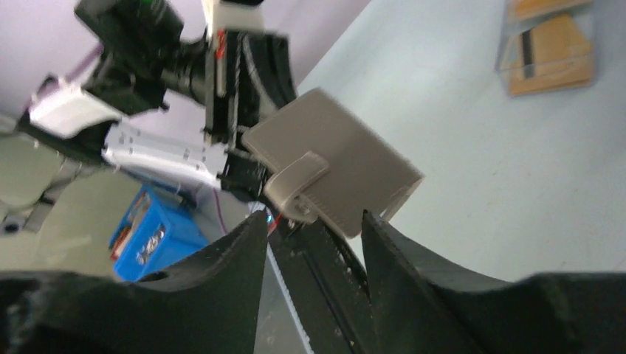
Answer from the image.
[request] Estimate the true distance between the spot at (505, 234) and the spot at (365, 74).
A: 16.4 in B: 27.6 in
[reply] A: 16.4 in
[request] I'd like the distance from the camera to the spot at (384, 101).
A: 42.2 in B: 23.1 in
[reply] B: 23.1 in
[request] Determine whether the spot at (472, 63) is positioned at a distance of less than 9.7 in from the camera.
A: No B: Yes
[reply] A: No
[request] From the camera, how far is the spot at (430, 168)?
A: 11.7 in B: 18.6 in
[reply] B: 18.6 in
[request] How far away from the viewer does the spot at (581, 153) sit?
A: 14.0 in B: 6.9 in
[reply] A: 14.0 in
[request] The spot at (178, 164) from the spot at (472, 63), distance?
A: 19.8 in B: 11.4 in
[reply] A: 19.8 in
